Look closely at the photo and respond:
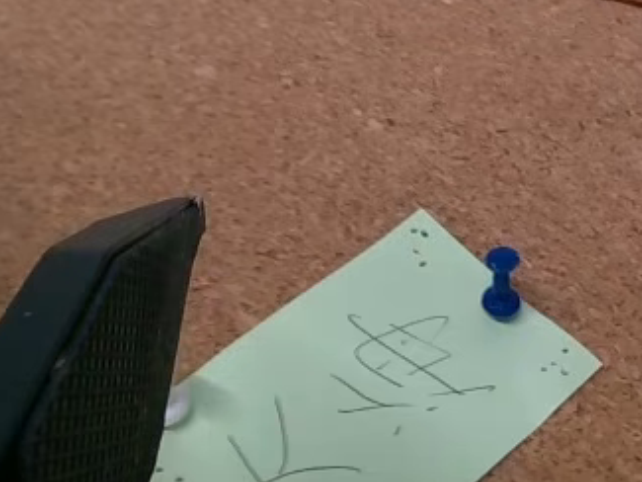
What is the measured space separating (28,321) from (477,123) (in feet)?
0.45

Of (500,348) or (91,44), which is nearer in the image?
(500,348)

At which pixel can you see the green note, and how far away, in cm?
[360,419], 14.2 cm

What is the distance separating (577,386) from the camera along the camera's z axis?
0.459ft

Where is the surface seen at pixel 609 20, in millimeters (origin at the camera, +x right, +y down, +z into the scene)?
(81, -62, 208)

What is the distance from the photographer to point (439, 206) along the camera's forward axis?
0.566 ft

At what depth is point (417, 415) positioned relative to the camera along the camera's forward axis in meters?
0.14

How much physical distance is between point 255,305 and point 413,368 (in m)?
0.04

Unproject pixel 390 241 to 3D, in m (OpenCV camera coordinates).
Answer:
(0.015, 0.000, 0.167)

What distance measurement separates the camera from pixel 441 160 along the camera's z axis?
0.18 meters

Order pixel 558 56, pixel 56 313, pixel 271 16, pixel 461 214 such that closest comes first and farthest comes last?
pixel 56 313 < pixel 461 214 < pixel 558 56 < pixel 271 16

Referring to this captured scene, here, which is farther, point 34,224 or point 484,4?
point 484,4

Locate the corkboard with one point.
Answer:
(162, 70)

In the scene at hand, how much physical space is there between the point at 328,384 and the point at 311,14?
0.12 metres

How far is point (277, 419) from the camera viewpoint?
0.474ft

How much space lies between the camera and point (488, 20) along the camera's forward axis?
0.705 ft

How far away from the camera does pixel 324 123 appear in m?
0.19

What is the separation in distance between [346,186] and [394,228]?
0.056 ft

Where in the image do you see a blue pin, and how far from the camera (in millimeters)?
(504,281), 146 millimeters

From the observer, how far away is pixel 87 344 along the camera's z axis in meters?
0.07

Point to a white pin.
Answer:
[178, 407]
